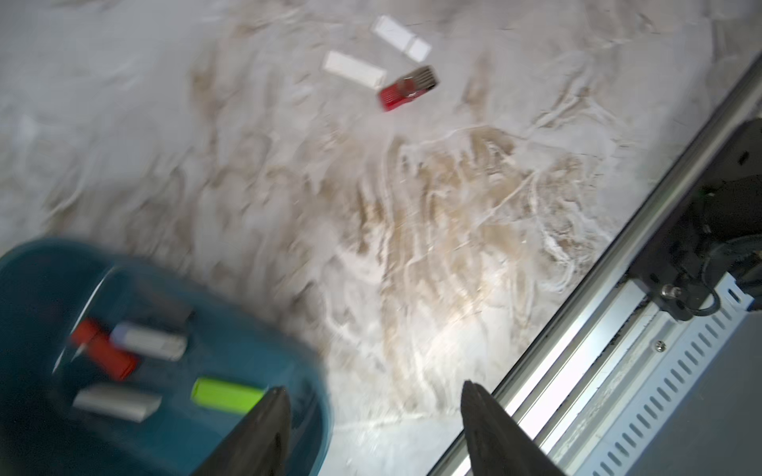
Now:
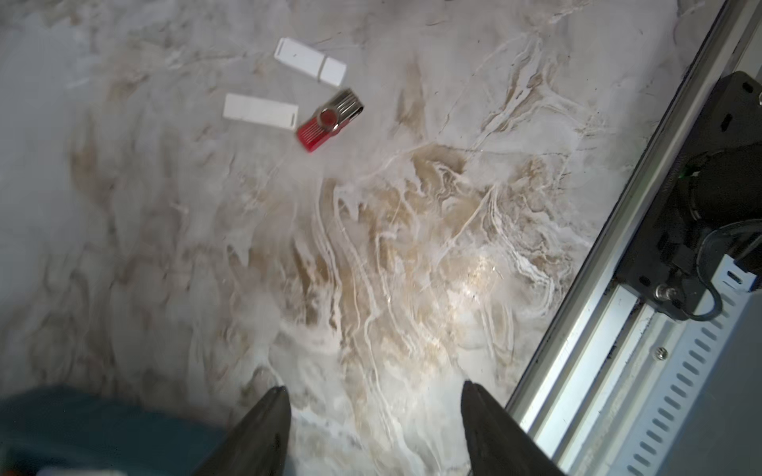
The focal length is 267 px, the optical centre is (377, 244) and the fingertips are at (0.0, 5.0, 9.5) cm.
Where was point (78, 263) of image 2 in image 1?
[181, 162]
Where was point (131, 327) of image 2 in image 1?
[213, 225]
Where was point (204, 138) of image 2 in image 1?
[303, 83]
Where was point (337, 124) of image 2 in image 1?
[414, 92]
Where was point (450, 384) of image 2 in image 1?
[470, 333]
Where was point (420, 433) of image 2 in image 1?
[437, 370]
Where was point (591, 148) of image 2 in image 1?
[623, 157]
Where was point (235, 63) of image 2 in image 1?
[339, 28]
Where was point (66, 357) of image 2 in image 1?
[155, 237]
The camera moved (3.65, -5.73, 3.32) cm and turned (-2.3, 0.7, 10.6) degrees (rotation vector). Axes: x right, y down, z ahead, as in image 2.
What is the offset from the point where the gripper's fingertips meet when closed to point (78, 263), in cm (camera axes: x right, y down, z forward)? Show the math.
Match in image 1: (181, 162)
Lens distortion: small
Corrected for the turn = (181, 162) rotated by (2.3, -0.7, -10.6) degrees = (161, 188)
Disparity in x = 161 - 78 = 83 px
Pixels from centre = 161 - 377 = -216 px
Depth = (focal length * move right - pixels from centre * move ahead) / disparity = (267 * 3.65 - (-216) * 3.32) / 83 = (974.55 - (-717.12)) / 83 = 1691.67 / 83 = 20.4 cm
Right of the camera ≈ -22.9 cm
Down from the camera ≈ 1.3 cm
From the fingertips = (right, down, depth) - fingertips = (-22.9, 1.3, 20.4) - (0.0, 5.0, 9.5) = (-22.9, -3.7, 10.9) cm
Is that point where the fingertips would close? no
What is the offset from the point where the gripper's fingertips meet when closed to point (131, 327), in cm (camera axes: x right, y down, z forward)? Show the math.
Match in image 1: (213, 225)
Lens distortion: small, but non-square pixels can throw off triangulation
Depth ≈ 20.1 cm
Right of the camera ≈ -18.6 cm
Down from the camera ≈ 5.9 cm
From the fingertips = (right, down, depth) - fingertips = (-18.6, 5.9, 20.1) - (0.0, 5.0, 9.5) = (-18.6, 0.9, 10.6) cm
Is that point where the fingertips would close? no
